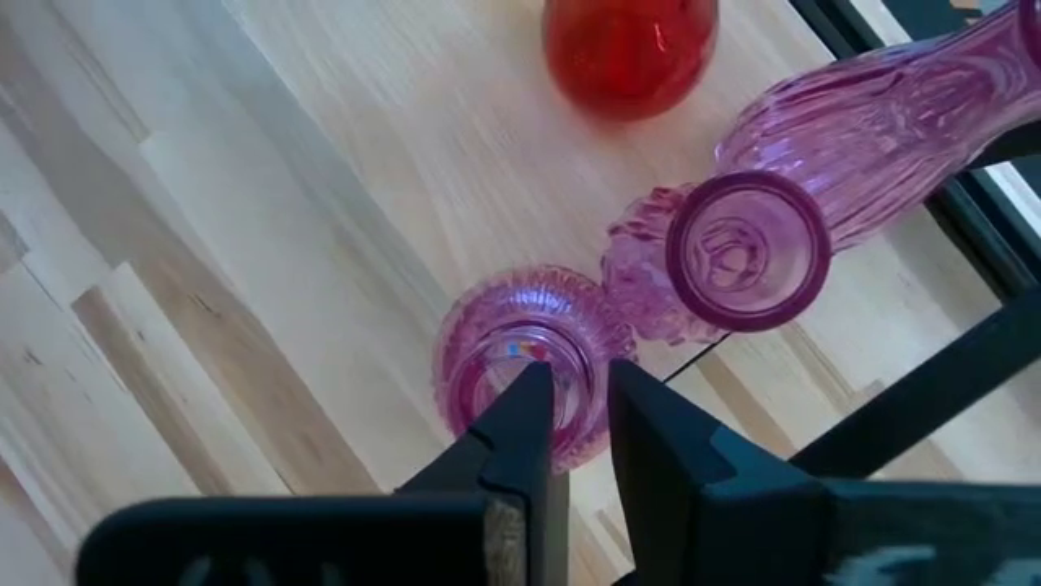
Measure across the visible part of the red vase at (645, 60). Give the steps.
True size ~ 6.3 cm
Edge pixels: (547, 60), (708, 60)
Size in pixels = 708 - 547 = 161 px
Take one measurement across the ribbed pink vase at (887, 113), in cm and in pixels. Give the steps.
True size ~ 4.3 cm
Edge pixels: (866, 54), (920, 201)
Size in pixels = sqrt((920 - 866)**2 + (201 - 54)**2) = 157 px
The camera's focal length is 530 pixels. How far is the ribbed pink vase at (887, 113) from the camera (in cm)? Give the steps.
Depth = focal length * true size / size in pixels = 530 * 4.3 / 157 = 14.5 cm
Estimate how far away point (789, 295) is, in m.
0.122
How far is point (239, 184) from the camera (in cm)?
29.4
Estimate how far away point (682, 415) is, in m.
0.079
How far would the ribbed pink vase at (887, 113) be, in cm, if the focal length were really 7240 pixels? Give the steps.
Depth = focal length * true size / size in pixels = 7240 * 4.3 / 157 = 198.3 cm
